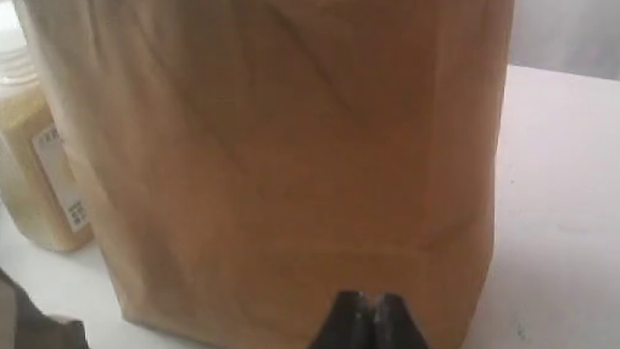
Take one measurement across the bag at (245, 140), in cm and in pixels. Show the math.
Real span ≈ 21.9 cm
Opposite edges: (63, 140), (497, 140)
Apparent span = 497 - 63 = 434 px
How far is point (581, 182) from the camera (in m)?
0.510
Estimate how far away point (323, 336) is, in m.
0.095
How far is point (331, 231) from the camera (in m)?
0.260
